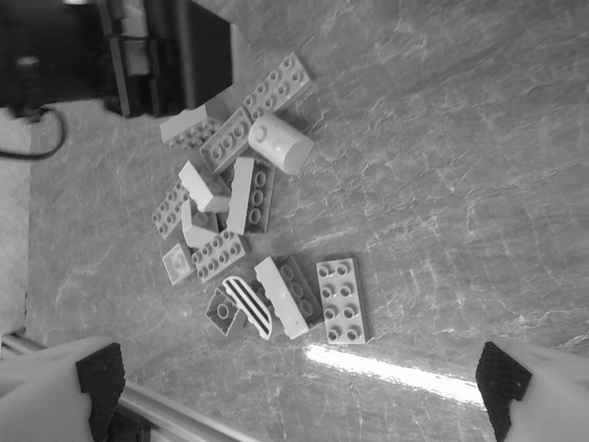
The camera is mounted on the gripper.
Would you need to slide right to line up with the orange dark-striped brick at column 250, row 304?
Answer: nope
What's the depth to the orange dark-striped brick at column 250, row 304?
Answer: 29.1 centimetres
